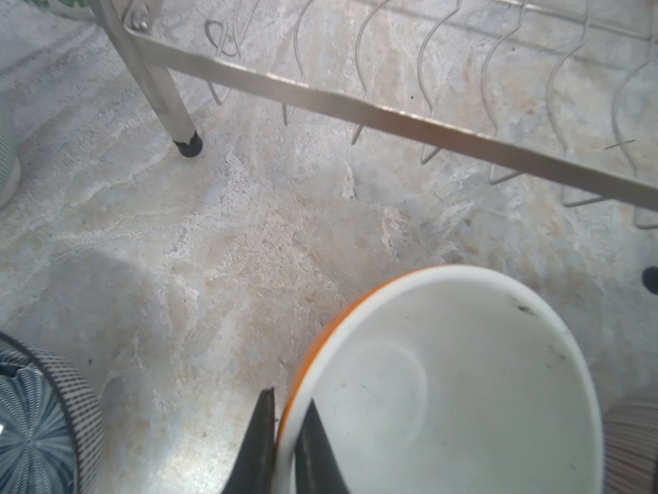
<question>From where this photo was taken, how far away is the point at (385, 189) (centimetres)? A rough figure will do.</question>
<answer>I'd say 19 cm.</answer>
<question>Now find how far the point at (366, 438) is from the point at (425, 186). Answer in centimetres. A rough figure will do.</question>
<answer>I get 14 cm.</answer>
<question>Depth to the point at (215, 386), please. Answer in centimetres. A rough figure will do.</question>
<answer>Close to 15 cm.</answer>
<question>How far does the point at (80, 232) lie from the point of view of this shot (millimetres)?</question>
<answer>It's roughly 153 mm from the lens.</answer>
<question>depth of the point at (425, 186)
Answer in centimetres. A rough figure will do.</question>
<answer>The camera is 20 cm from the point at (425, 186).</answer>
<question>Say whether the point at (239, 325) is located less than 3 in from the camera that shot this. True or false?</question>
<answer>False</answer>
